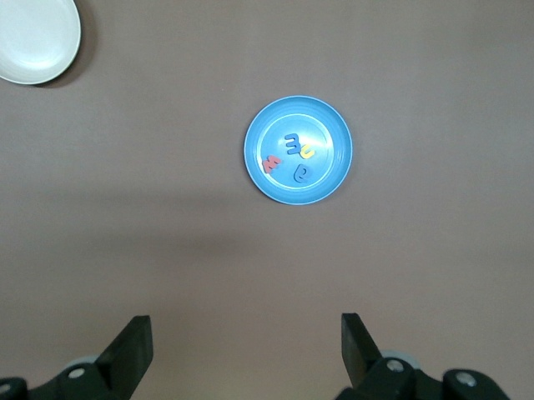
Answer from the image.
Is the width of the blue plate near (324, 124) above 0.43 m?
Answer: No.
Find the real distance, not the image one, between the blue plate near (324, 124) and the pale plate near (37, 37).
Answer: 0.54 m.
